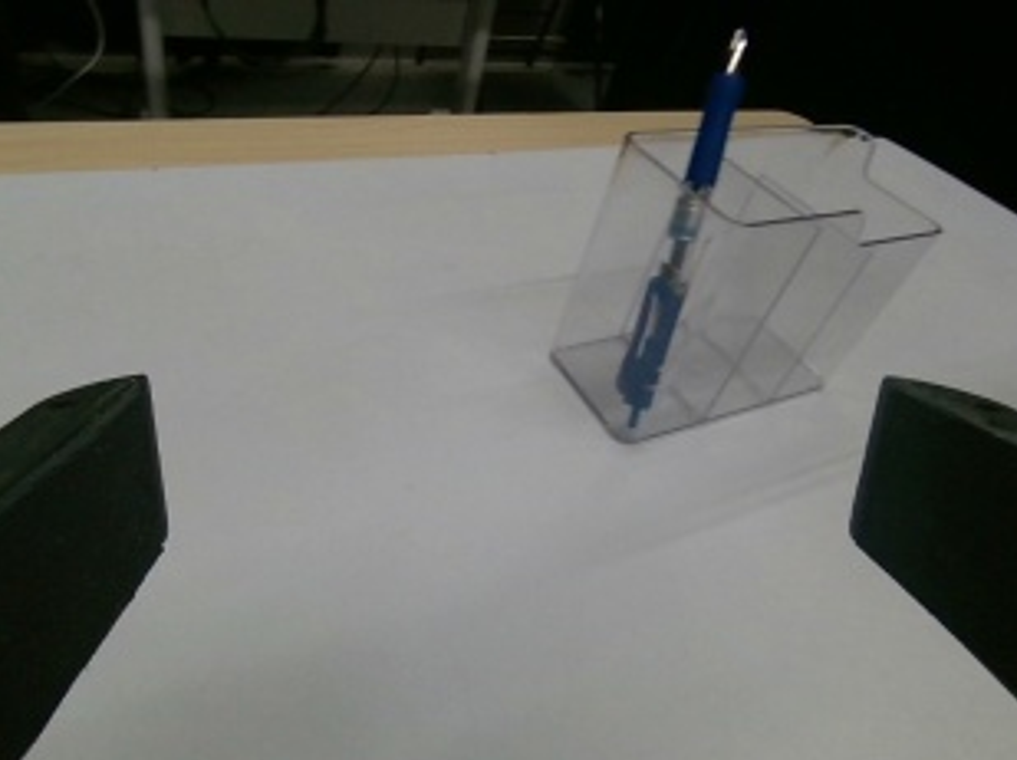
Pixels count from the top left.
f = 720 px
Q1. Can I get the width of the holder?
A) 16cm B) 7cm C) 10cm D) 25cm
A1. A

Q2. What distance separates the pen from the camera?
A) 12cm B) 24cm
A2. B

